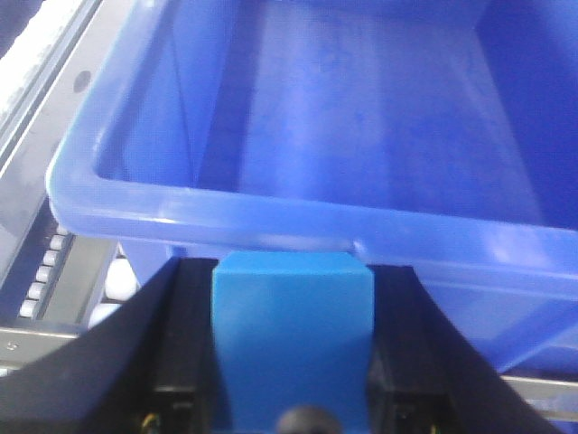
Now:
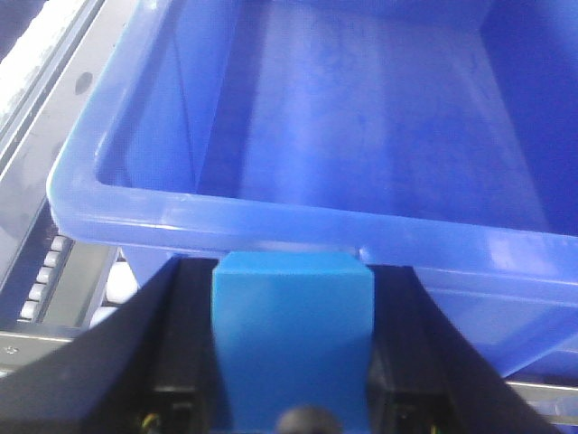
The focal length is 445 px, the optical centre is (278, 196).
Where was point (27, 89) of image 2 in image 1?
[26, 88]
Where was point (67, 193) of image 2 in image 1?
[66, 188]
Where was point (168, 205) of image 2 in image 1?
[167, 199]
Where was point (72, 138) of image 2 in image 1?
[71, 133]
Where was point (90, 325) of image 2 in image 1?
[90, 323]
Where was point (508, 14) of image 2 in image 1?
[505, 13]
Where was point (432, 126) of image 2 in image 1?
[429, 124]
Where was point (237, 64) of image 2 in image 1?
[236, 63]
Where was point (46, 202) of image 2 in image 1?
[45, 199]
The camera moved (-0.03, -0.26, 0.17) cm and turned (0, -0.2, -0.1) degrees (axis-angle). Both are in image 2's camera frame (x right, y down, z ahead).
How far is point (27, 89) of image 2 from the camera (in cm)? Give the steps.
Same point in image 1: (26, 88)
Lens distortion: small
Without the rotation = (26, 88) rotated by (0, 0.2, 0.1) degrees = (28, 88)
Parallax in x = 28 - 27 = 1 px, too small to triangulate
Depth by eye ≈ 47.8 cm
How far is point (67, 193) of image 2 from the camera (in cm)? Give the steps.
Same point in image 1: (66, 188)
Lens distortion: small
Without the rotation = (66, 188) rotated by (0, 0.2, 0.1) degrees = (68, 188)
Parallax in y = 188 - 193 = -5 px, too small to triangulate
Depth by eye ≈ 17.2 cm
